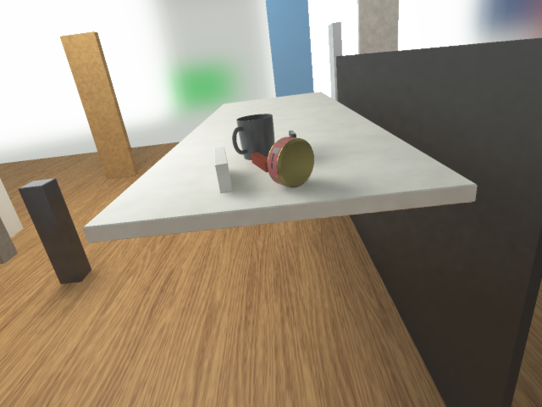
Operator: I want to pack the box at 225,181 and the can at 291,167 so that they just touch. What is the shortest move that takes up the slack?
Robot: about 0.07 metres
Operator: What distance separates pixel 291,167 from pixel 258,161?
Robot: about 0.17 metres
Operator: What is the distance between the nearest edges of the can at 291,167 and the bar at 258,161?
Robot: about 0.08 metres
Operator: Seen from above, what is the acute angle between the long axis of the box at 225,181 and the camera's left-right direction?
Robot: about 80°
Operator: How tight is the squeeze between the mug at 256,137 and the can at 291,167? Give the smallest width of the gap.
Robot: about 0.17 metres
